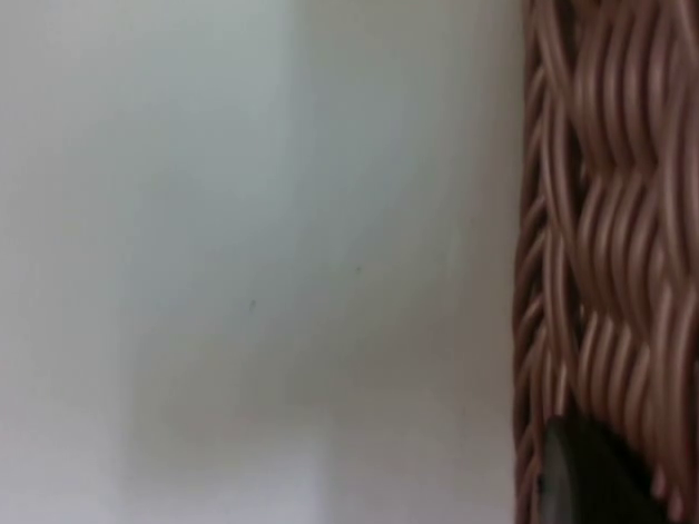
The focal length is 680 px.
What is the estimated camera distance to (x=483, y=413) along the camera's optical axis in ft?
0.47

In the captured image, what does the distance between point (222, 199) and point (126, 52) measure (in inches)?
1.04

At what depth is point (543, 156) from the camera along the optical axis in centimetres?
11.9

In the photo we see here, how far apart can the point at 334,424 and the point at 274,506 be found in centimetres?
1.8

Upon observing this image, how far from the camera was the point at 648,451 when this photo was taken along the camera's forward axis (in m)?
0.10

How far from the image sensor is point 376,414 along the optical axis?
0.13 meters

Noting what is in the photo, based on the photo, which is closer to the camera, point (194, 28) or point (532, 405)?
point (194, 28)

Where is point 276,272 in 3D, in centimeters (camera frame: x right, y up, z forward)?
(-1.3, -0.2, 12.0)

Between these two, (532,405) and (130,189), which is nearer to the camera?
(130,189)

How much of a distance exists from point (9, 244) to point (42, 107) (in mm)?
21

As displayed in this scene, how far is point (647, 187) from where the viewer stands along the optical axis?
0.10m

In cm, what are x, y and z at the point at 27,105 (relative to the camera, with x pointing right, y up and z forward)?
(-4.7, 2.3, 10.0)

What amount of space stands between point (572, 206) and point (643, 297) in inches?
0.84

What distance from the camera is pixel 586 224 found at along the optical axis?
108 millimetres

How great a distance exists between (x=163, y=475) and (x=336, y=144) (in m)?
0.06

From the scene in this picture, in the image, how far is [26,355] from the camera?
4.12 inches

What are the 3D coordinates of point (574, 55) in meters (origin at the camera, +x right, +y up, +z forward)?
(0.035, 0.033, 0.109)

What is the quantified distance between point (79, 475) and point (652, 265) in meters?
0.09

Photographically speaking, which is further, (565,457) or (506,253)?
(506,253)

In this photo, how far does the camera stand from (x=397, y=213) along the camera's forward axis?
5.07 inches

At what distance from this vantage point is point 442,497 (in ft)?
0.46
